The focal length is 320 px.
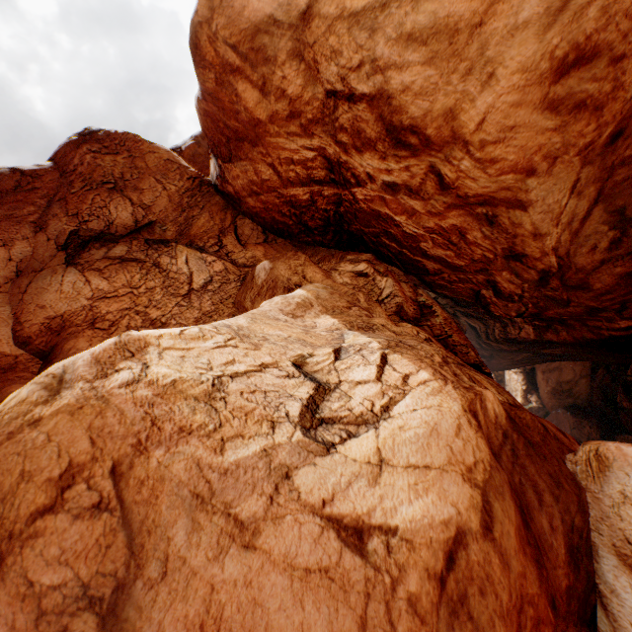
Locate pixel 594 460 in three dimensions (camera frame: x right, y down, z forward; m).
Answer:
(5.07, 2.63, 5.74)

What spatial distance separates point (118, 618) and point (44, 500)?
1705mm

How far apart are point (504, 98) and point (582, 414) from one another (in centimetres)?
2524

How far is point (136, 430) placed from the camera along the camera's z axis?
4715 millimetres

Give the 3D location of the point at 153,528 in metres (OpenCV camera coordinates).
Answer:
(-2.15, 2.81, 4.18)

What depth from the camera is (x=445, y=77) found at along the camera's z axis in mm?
9312

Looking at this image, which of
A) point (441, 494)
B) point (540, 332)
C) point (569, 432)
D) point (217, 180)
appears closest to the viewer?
point (441, 494)

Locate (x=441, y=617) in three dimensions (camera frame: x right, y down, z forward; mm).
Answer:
(1645, 3942, 4129)

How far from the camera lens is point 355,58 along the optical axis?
9938mm

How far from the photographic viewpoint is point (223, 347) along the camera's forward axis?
22.9 ft

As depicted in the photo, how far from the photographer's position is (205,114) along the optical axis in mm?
14648

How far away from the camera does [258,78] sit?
1182 cm

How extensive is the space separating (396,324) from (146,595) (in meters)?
10.9

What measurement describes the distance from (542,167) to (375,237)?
7604 millimetres

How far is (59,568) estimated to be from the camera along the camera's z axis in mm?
3850

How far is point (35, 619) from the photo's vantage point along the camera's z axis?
12.1 ft

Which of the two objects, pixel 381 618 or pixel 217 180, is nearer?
pixel 381 618

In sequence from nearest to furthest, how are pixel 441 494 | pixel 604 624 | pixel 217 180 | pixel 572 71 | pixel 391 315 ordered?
pixel 441 494, pixel 604 624, pixel 572 71, pixel 391 315, pixel 217 180

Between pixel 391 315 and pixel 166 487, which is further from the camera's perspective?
pixel 391 315

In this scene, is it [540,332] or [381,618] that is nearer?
[381,618]

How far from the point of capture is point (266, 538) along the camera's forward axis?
4195 mm

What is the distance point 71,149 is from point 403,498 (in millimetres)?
25456

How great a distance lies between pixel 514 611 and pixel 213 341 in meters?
6.73
